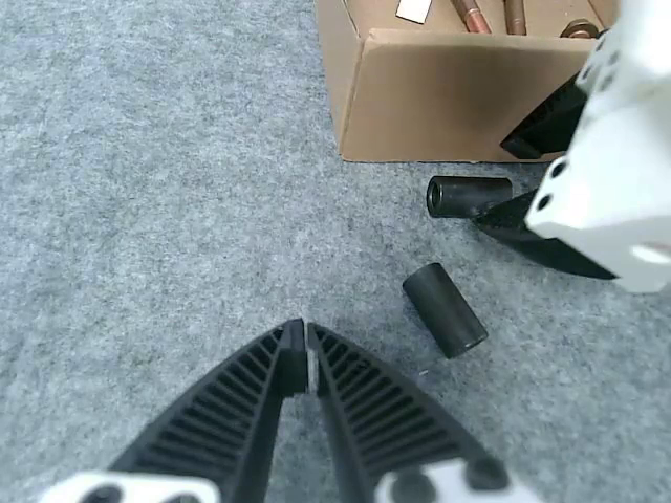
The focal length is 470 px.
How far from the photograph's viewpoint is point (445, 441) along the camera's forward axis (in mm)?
80

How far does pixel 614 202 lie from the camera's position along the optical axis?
0.099m

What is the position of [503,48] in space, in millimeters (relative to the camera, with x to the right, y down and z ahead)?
(62, -74, 174)

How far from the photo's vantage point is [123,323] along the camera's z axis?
0.173m

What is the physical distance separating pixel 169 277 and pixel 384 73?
0.113 metres

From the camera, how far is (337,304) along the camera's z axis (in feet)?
0.619

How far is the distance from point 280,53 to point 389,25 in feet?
0.225

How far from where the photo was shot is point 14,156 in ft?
0.655

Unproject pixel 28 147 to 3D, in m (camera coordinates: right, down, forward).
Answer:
(-0.130, -0.045, 0.203)

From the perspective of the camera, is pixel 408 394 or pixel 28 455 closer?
pixel 408 394

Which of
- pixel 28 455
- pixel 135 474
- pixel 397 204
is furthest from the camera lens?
pixel 397 204

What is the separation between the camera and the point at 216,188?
0.678ft

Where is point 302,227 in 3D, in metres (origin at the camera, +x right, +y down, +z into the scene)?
(-0.013, -0.010, 0.203)

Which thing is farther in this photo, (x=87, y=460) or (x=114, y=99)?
(x=114, y=99)

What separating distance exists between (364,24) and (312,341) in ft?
0.712

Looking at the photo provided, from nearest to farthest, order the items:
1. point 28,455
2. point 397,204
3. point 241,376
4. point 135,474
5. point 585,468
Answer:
1. point 135,474
2. point 241,376
3. point 28,455
4. point 585,468
5. point 397,204

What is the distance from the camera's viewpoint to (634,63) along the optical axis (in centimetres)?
8.8

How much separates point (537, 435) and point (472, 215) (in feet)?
0.301

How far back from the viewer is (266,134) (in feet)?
0.740

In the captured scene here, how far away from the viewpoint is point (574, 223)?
0.106 metres

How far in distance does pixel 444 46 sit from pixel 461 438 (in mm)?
140

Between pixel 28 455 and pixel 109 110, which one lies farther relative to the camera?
pixel 109 110

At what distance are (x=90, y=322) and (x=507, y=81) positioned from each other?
0.601ft
